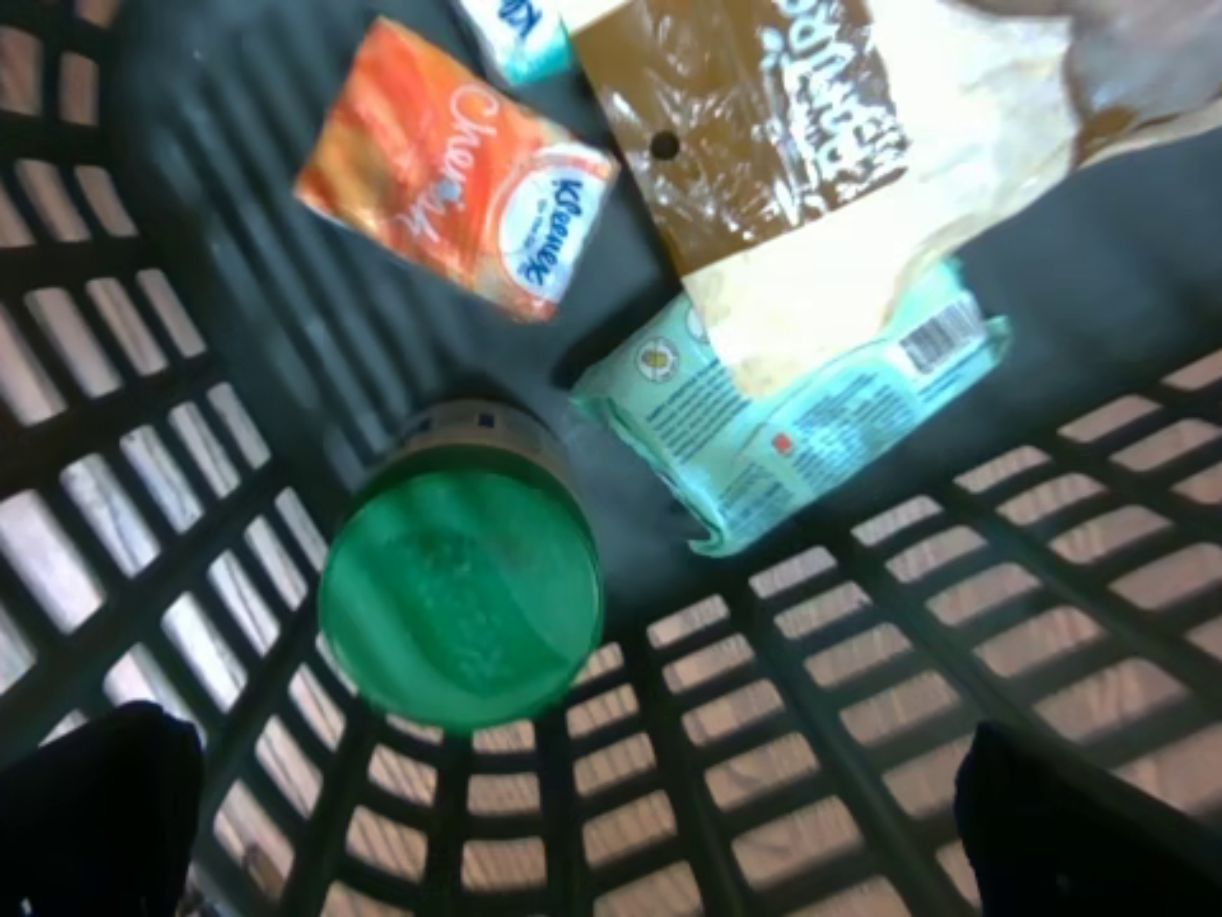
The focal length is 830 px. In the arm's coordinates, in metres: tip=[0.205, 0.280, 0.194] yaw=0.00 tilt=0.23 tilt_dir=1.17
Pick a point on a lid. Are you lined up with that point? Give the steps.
Lid: pixel (462, 574)
Spot straight below the gripper: (531, 534)
Offset right in the picture ≈ -0.014 m
Offset up in the picture ≈ -0.008 m
Picture right, in the arm's axes = (cos(yaw), sin(yaw)) = (cos(0.00), sin(0.00)) = (1.000, 0.000)
Picture up, in the arm's axes = (-sin(yaw), cos(yaw)) = (0.000, 1.000)
Move = offset right · picture right + offset up · picture up = -0.014 · (1.000, 0.000) + (-0.008) · (0.000, 1.000) = (-0.014, -0.008) m
Goal = tip + move = (0.205, 0.280) + (-0.014, -0.008) = (0.191, 0.272) m
Length of the move = √((-0.014)² + (-0.008)²) = 0.016 m
Lined up (within 0.02 m)? 0.016 < 0.02, so yes
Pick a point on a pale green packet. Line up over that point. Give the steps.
Pale green packet: pixel (752, 457)
Spot straight below the gripper: (531, 534)
Offset right in the picture ≈ 0.065 m
Offset up in the picture ≈ 0.001 m
Picture right, in the arm's axes = (cos(yaw), sin(yaw)) = (cos(0.00), sin(0.00)) = (1.000, 0.000)
Picture up, in the arm's axes = (-sin(yaw), cos(yaw)) = (0.000, 1.000)
Move = offset right · picture right + offset up · picture up = 0.065 · (1.000, 0.000) + 0.001 · (0.000, 1.000) = (0.065, 0.001) m
Goal = tip + move = (0.205, 0.280) + (0.065, 0.001) = (0.270, 0.281) m
Length of the move = √(0.065² + 0.001²) = 0.065 m
Lined up already (within 0.02 m)? 0.065 ≥ 0.02, so no
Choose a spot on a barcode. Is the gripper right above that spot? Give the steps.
Barcode: pixel (938, 342)
Spot straight below the gripper: (531, 534)
Offset right in the picture ≈ 0.119 m
Offset up in the picture ≈ 0.033 m
Picture right, in the arm's axes = (cos(yaw), sin(yaw)) = (cos(0.00), sin(0.00)) = (1.000, 0.000)
Picture up, in the arm's axes = (-sin(yaw), cos(yaw)) = (0.000, 1.000)
Move = offset right · picture right + offset up · picture up = 0.119 · (1.000, 0.000) + 0.033 · (0.000, 1.000) = (0.119, 0.033) m
Goal = tip + move = (0.205, 0.280) + (0.119, 0.033) = (0.324, 0.313) m
Length of the move = √(0.119² + 0.033²) = 0.123 m
Lined up (within 0.02 m)? 0.123 ≥ 0.02, so no
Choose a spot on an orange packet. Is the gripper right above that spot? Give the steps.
Orange packet: pixel (446, 174)
Spot straight below the gripper: (531, 534)
Offset right in the picture ≈ -0.018 m
Offset up in the picture ≈ 0.075 m
Picture right, in the arm's axes = (cos(yaw), sin(yaw)) = (cos(0.00), sin(0.00)) = (1.000, 0.000)
Picture up, in the arm's axes = (-sin(yaw), cos(yaw)) = (0.000, 1.000)
Move = offset right · picture right + offset up · picture up = -0.018 · (1.000, 0.000) + 0.075 · (0.000, 1.000) = (-0.018, 0.075) m
Goal = tip + move = (0.205, 0.280) + (-0.018, 0.075) = (0.187, 0.355) m
Length of the move = √((-0.018)² + 0.075²) = 0.077 m
Lined up (within 0.02 m)? 0.077 ≥ 0.02, so no
